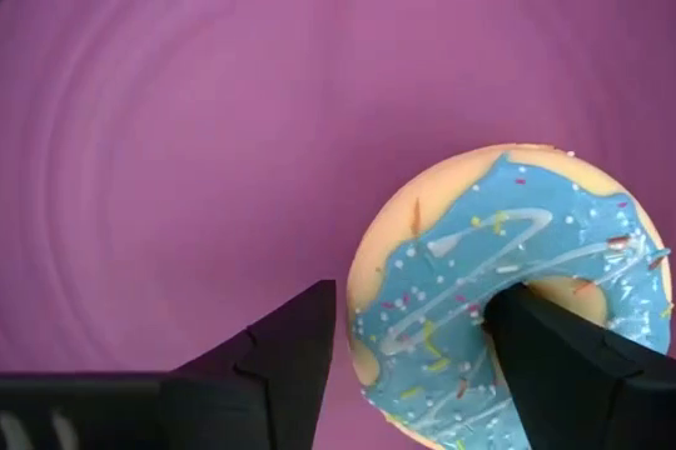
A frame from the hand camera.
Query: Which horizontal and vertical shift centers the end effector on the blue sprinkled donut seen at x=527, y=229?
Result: 2.0 centimeters to the right and 2.7 centimeters up, roughly.
